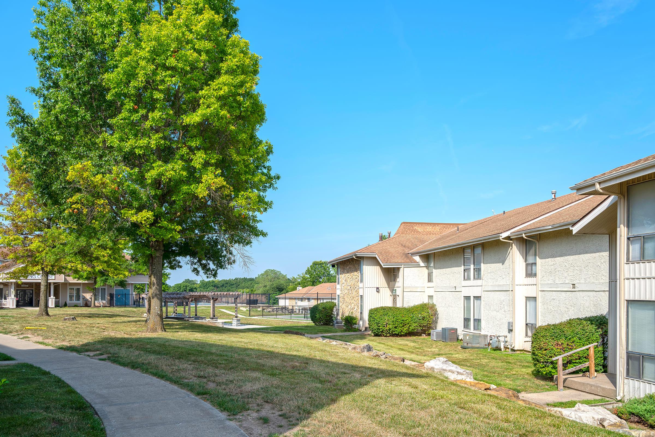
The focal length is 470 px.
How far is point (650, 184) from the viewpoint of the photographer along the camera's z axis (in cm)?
1005

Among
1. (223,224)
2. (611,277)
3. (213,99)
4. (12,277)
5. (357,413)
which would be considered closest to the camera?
(357,413)

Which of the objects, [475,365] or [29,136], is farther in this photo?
[29,136]

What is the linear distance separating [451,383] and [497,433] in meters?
4.47

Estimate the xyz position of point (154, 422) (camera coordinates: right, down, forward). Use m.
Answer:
(-2.73, 3.22, 7.51)

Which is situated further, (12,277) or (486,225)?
(12,277)

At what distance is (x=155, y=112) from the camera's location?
19703mm

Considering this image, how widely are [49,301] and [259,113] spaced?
155ft

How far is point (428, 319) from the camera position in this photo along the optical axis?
88.5 ft

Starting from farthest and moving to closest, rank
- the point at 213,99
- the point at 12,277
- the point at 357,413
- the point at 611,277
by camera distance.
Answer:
the point at 12,277 > the point at 213,99 > the point at 611,277 > the point at 357,413

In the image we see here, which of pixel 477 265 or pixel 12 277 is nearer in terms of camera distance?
pixel 477 265

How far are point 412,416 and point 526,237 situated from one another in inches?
517

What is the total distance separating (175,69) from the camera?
20.2 m

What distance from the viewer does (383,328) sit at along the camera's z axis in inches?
1041

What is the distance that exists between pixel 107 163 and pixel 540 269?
18.2m

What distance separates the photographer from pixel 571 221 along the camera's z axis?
1620cm

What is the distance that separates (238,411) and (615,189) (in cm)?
944

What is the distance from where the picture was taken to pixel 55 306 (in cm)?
5694

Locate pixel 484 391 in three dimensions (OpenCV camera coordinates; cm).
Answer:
(373, 412, 1130)

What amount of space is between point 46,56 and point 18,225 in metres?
15.9

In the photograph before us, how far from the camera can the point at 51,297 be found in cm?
5681

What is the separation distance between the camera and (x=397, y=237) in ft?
117

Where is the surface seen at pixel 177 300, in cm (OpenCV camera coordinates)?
(-1154, 628, 3641)
